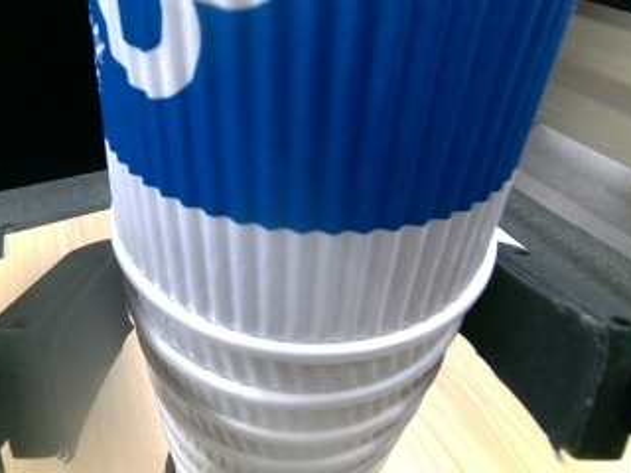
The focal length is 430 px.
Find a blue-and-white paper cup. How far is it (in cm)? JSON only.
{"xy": [316, 121], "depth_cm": 4.2}
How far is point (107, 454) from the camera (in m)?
0.305
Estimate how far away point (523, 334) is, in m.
0.076
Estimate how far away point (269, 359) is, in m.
0.059
